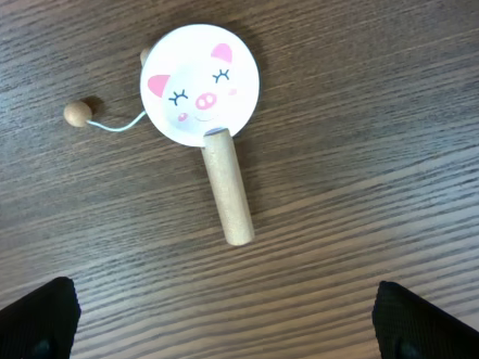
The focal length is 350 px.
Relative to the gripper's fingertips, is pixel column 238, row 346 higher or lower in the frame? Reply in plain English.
Pixel column 238, row 346 is lower in the frame.

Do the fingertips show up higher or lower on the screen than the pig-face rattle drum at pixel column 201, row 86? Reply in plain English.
In the image, the fingertips appear lower than the pig-face rattle drum at pixel column 201, row 86.

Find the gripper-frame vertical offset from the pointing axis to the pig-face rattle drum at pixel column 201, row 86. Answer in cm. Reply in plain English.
The up/down offset of the pig-face rattle drum at pixel column 201, row 86 from the tool axis, in the gripper frame, is 4.1 centimetres up.

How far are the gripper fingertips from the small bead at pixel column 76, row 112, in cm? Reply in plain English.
The small bead at pixel column 76, row 112 is located 10.7 centimetres from the end effector's fingertips.

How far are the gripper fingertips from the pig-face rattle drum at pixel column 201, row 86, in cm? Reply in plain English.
The pig-face rattle drum at pixel column 201, row 86 is located 8.6 centimetres from the end effector's fingertips.

